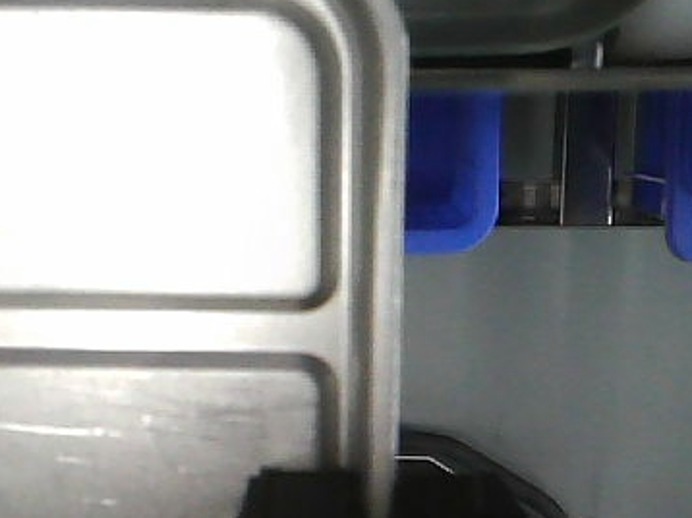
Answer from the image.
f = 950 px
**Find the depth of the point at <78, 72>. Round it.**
Approx. 13 cm.

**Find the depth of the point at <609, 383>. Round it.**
Approx. 99 cm.

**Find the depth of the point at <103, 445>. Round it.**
Approx. 13 cm.

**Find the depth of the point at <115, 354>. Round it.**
Approx. 13 cm.

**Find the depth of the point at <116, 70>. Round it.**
Approx. 13 cm.

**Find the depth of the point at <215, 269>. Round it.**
Approx. 13 cm.

